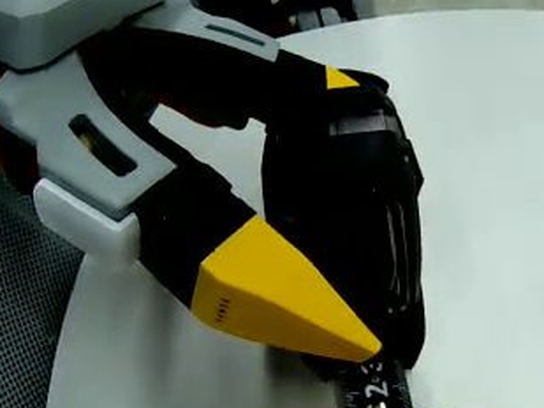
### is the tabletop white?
yes, it's white

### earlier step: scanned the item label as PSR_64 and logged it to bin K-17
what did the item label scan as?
PSR_64

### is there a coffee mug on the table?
no, there's no coffee mug in view.

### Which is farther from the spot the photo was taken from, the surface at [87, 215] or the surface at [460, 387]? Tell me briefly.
That would be the surface at [460, 387].

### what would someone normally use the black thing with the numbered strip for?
measuring lengths

